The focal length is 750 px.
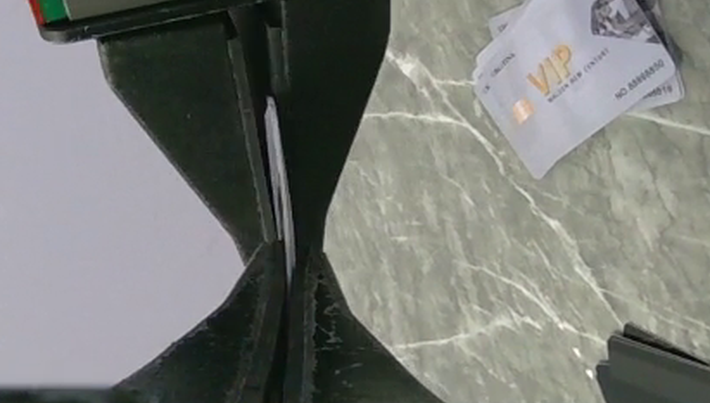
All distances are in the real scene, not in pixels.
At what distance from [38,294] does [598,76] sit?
43.1 centimetres

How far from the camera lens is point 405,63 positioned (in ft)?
1.31

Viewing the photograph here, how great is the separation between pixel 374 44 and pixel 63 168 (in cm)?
47.7

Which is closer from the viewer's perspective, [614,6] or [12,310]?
[614,6]

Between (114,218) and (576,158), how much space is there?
0.39m

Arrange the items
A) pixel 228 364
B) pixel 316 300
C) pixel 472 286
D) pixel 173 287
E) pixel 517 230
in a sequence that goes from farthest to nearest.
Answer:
pixel 173 287
pixel 472 286
pixel 517 230
pixel 316 300
pixel 228 364

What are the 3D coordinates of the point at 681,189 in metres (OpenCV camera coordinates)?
(0.120, -0.005, 0.277)

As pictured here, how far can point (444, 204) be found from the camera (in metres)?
0.40

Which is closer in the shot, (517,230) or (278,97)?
(278,97)

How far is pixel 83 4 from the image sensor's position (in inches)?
4.64

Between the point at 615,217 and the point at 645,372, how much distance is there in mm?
66

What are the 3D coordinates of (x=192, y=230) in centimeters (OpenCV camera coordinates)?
(-13.4, 2.4, 61.1)

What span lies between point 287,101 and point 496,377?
301 millimetres

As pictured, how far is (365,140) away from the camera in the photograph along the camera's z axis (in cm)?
45.5

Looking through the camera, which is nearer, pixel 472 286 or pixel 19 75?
pixel 472 286

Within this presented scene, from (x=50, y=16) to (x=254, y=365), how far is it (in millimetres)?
69

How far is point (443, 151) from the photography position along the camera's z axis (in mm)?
393

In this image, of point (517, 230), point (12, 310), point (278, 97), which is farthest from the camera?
point (12, 310)

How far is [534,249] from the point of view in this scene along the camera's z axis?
35.4cm

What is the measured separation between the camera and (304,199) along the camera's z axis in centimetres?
15.7

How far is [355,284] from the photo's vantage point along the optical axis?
518 millimetres

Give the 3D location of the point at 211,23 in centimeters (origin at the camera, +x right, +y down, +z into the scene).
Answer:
(-2.5, -3.1, 12.8)

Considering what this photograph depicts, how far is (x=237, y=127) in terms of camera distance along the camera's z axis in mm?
141
